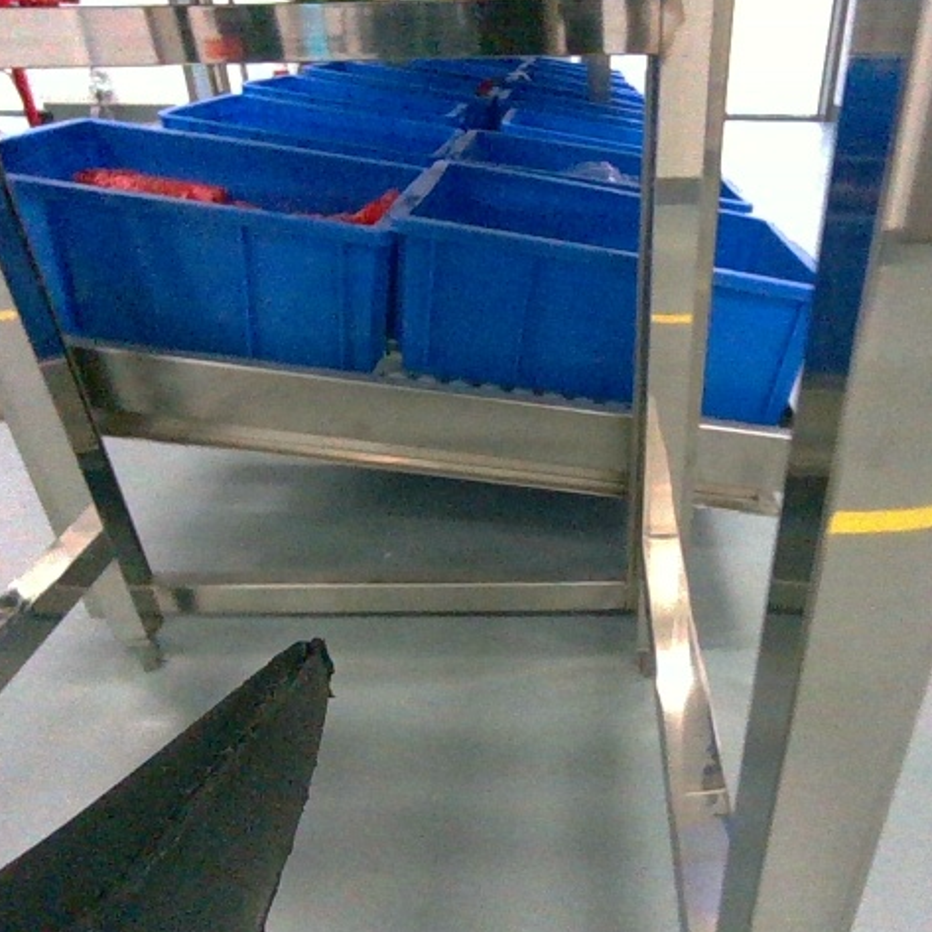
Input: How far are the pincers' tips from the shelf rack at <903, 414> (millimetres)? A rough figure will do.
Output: 114
